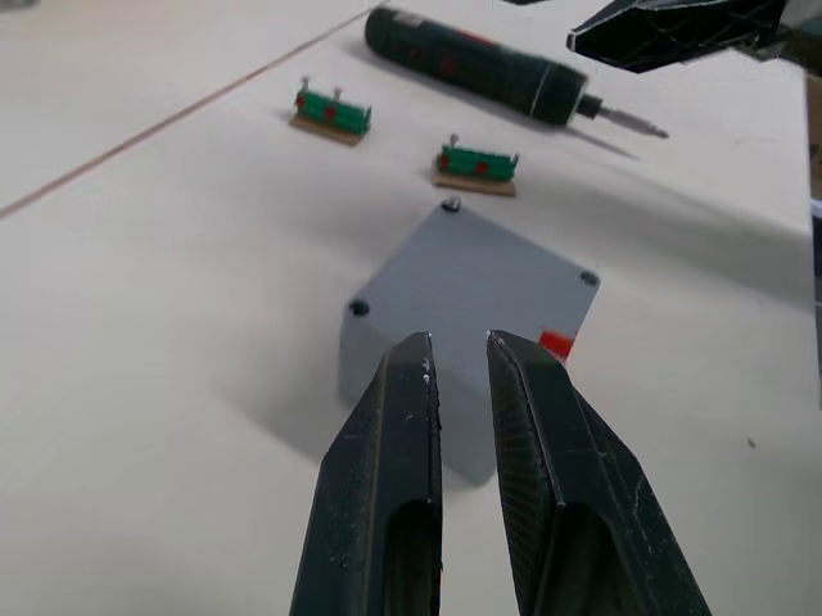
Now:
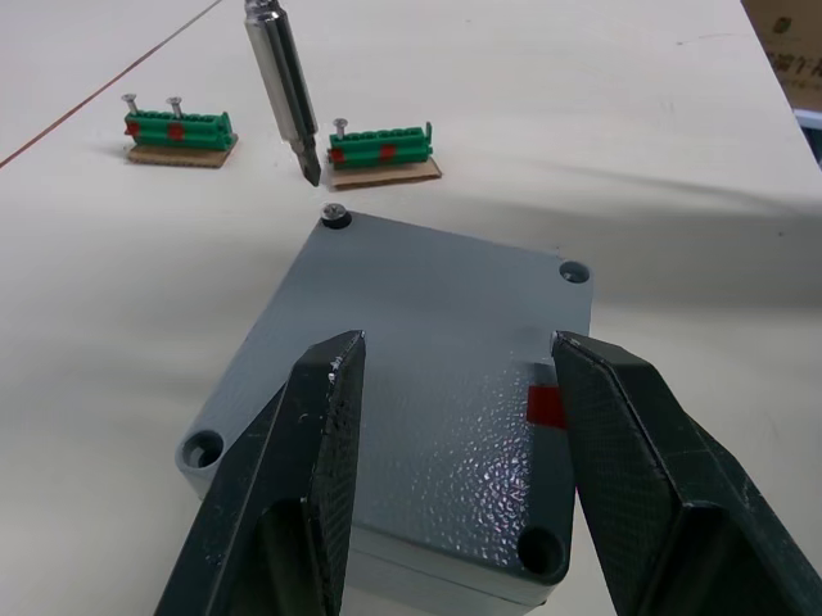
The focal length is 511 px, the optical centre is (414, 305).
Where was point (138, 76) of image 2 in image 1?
[302, 59]
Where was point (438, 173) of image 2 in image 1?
[513, 193]
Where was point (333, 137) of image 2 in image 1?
[445, 146]
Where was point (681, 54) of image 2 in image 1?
[735, 149]
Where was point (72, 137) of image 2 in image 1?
[251, 96]
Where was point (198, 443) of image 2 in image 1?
[357, 302]
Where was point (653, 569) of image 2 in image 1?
on the gripper
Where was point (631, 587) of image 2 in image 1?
on the gripper
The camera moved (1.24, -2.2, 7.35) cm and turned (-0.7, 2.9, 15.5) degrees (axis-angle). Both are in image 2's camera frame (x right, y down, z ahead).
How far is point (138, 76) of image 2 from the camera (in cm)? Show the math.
Same point in image 1: (302, 59)
Lens distortion: small
With the camera's turn undone = (302, 59) rotated by (0.7, -2.9, -15.5) degrees = (210, 91)
Shift in x = 210 - 138 = 72 px
Pixels from centre = 210 - 414 = -204 px
Depth = (focal length * move right - pixels from centre * move ahead) / shift = (511 * 1.24 - (-204) * 7.35) / 72 = (633.64 - (-1499.4)) / 72 = 2133.04 / 72 = 29.6 cm
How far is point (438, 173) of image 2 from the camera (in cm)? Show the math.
Same point in image 1: (513, 193)
Lens distortion: small
With the camera's turn undone = (513, 193) rotated by (0.7, -2.9, -15.5) degrees = (453, 168)
Shift in x = 453 - 438 = 15 px
Pixels from centre = 453 - 414 = 39 px
Depth = (focal length * move right - pixels from centre * move ahead) / shift = (511 * 1.24 - 39 * 7.35) / 15 = (633.64 - 286.65) / 15 = 346.99 / 15 = 23.1 cm
